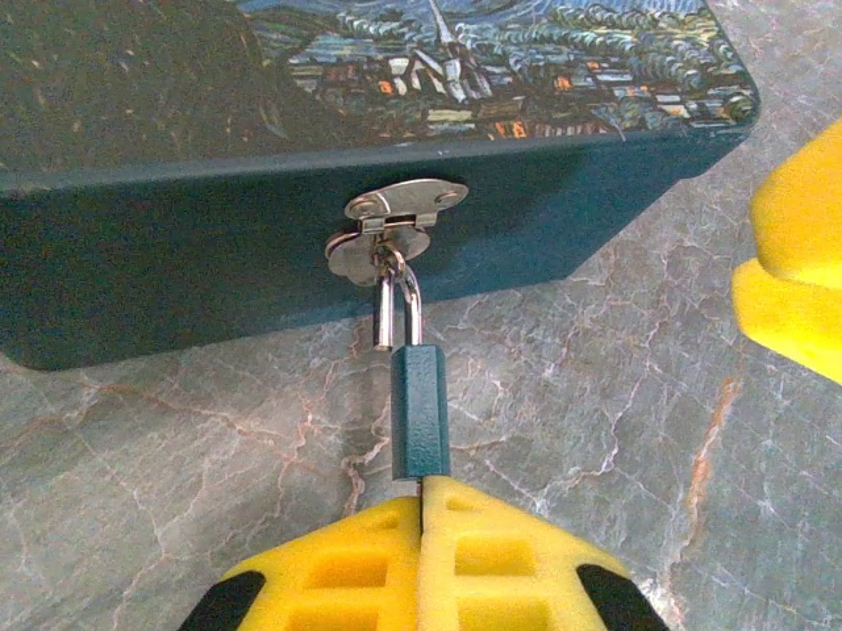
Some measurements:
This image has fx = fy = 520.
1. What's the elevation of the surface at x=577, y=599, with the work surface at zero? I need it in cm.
8.3
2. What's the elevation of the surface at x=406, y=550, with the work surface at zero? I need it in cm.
6.5
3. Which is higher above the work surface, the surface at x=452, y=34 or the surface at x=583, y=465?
surface at x=452, y=34
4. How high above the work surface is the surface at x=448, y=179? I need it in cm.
6.8
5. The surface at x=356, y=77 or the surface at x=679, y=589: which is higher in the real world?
surface at x=356, y=77
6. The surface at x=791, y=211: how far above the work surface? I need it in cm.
9.3
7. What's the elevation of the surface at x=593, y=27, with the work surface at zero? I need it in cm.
7.5
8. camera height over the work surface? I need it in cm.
13.8
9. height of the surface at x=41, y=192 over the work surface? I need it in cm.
7.3
